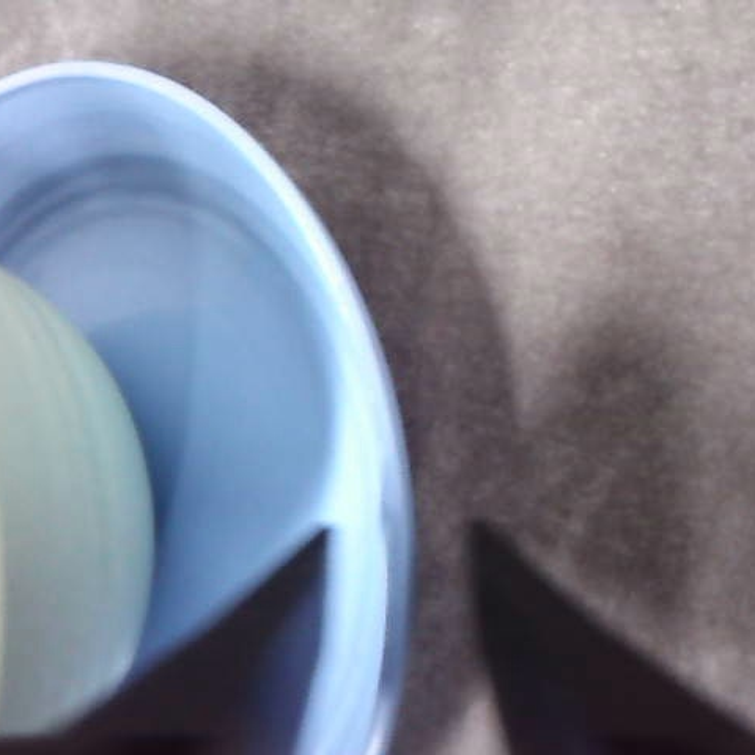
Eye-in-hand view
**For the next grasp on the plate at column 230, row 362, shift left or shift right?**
left

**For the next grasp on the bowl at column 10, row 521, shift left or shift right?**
left

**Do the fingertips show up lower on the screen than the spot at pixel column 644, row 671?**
no

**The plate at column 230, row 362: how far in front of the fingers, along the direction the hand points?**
approximately 4.7cm

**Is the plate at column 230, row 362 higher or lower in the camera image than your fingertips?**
higher

